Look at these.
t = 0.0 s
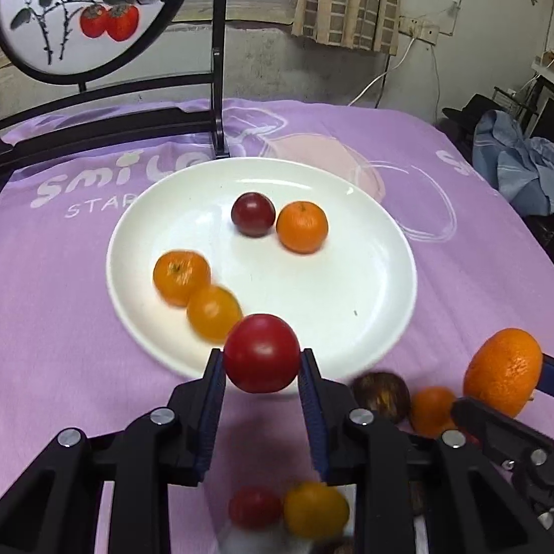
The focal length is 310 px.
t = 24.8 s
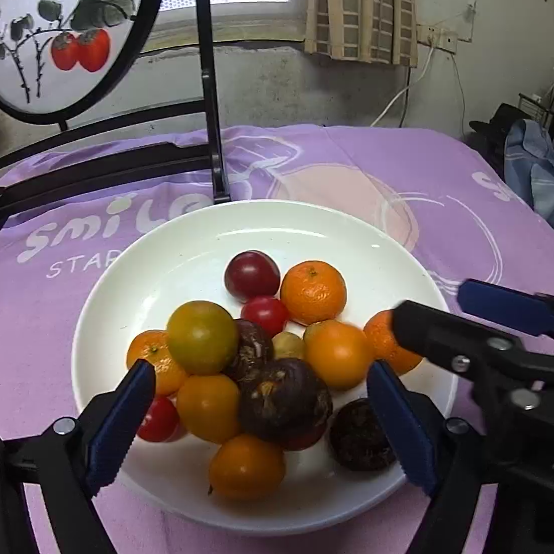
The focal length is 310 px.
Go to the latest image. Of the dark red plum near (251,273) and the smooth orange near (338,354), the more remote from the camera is the dark red plum.
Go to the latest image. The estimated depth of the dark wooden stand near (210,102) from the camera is 10.4 inches.
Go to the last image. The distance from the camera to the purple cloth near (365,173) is 13.3 inches.
